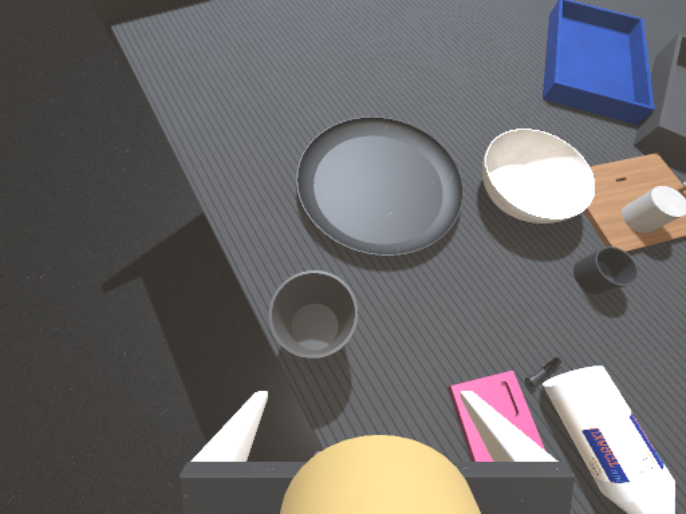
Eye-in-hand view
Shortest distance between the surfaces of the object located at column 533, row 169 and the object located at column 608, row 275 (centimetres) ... 5.1
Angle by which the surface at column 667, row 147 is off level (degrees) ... 90
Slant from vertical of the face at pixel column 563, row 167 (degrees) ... 31
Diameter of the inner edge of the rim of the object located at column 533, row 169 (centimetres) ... 14.8
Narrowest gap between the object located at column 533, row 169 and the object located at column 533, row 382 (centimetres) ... 16.9
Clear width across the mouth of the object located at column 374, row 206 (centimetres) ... 23.4
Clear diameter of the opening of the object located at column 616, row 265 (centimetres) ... 4.9
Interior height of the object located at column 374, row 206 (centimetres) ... 1.6
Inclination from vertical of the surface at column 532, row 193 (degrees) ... 90
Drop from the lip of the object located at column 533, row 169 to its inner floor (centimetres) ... 4.6
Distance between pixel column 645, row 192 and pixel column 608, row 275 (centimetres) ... 17.1
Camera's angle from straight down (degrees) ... 24
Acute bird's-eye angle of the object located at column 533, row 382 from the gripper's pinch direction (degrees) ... 31
